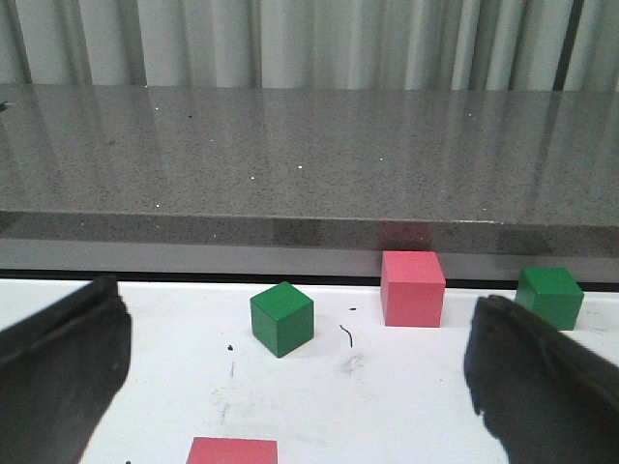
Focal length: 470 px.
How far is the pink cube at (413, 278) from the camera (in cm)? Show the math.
Real size ≈ 8.1 cm
Edge pixels: (413, 251), (413, 326)
Size in pixels = 326 - 251 = 75 px
Distance from the camera = focal length × real size / size in pixels = 470 × 8.1 / 75 = 50.8 cm
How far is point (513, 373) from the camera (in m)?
0.09
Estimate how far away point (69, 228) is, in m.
0.57
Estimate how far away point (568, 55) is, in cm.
105.4
